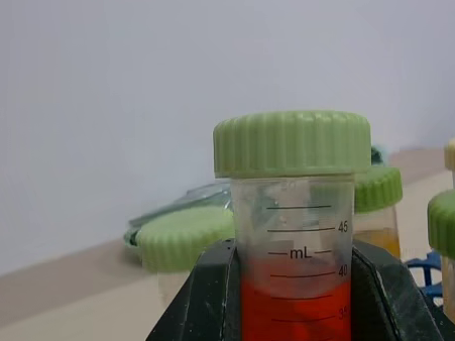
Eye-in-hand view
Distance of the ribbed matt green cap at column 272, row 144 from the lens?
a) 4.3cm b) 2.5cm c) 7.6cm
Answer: c
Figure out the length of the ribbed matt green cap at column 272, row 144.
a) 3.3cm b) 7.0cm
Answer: a
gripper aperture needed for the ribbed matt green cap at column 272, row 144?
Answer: 1.2cm.
